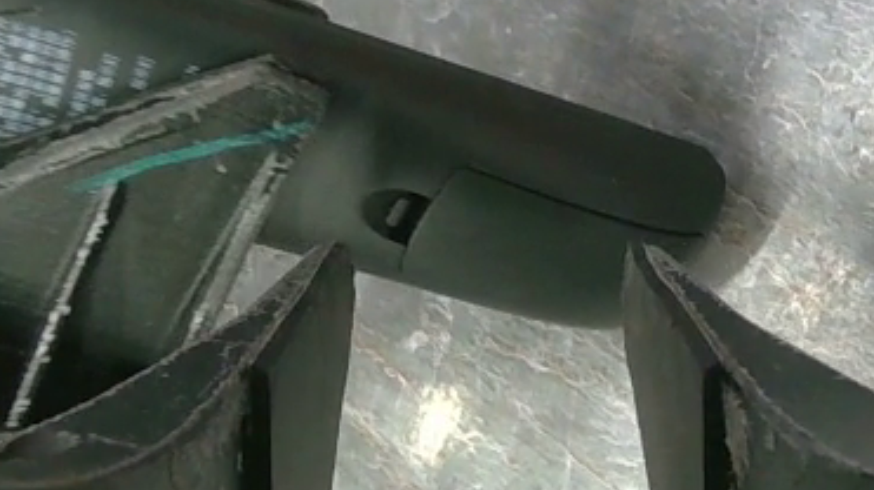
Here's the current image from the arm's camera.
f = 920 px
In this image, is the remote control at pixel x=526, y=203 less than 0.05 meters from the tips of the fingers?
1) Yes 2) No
1

